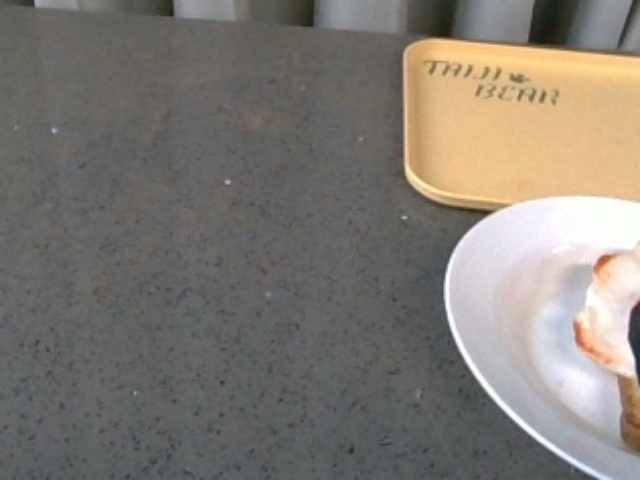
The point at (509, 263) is 2.0 cm above the table.
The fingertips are 23.7 cm off the table.
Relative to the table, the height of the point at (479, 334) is 2.1 cm.
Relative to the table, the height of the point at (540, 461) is 0.0 cm.
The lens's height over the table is 30.8 cm.
